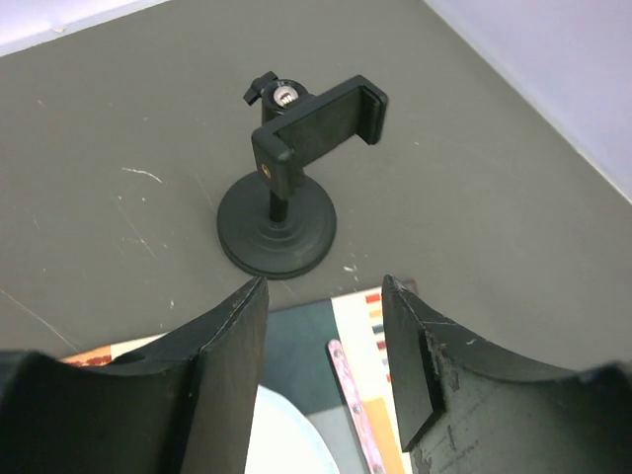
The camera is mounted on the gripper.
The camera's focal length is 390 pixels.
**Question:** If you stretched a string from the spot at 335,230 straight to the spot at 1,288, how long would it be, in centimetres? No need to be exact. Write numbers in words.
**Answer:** Twenty-nine centimetres.

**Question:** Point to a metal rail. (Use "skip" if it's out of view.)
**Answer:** skip

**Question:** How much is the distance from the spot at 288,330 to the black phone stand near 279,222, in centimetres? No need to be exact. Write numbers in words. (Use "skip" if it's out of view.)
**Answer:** Ten centimetres.

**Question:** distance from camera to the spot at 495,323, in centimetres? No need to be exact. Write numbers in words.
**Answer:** Thirty-seven centimetres.

